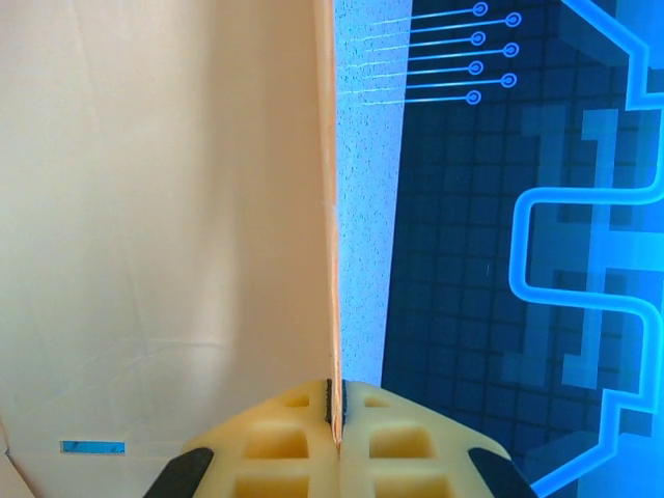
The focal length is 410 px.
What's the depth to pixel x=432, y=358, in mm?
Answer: 507
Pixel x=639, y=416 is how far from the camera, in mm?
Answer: 427
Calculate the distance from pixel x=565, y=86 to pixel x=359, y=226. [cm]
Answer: 29.9
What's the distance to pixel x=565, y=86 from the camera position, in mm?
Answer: 461
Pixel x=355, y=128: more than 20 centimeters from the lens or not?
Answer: Yes
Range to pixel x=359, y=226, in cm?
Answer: 39.9
